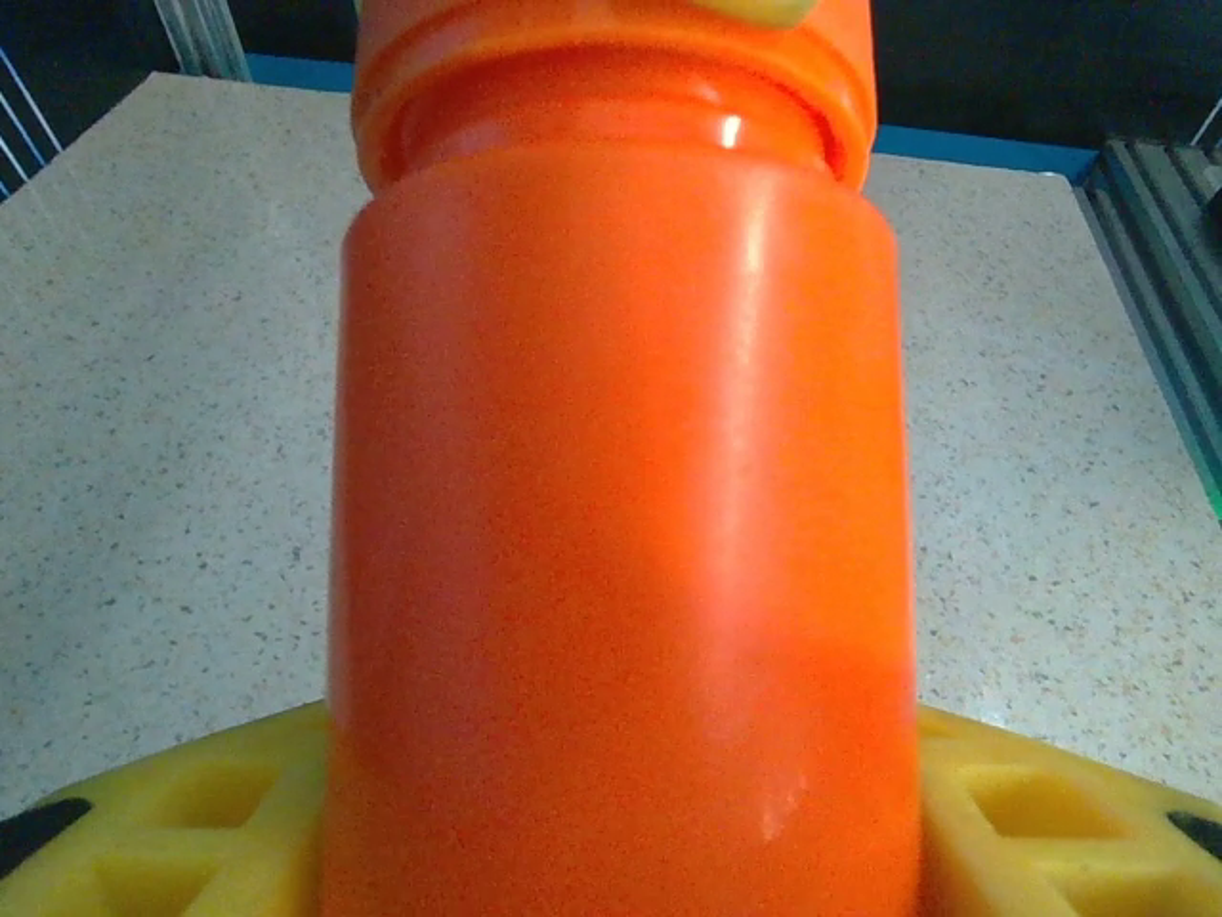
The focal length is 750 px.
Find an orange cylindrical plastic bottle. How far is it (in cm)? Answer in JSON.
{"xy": [621, 629], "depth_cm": 4.8}
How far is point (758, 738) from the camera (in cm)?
4.9
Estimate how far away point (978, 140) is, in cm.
58.1
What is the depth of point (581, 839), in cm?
4.7
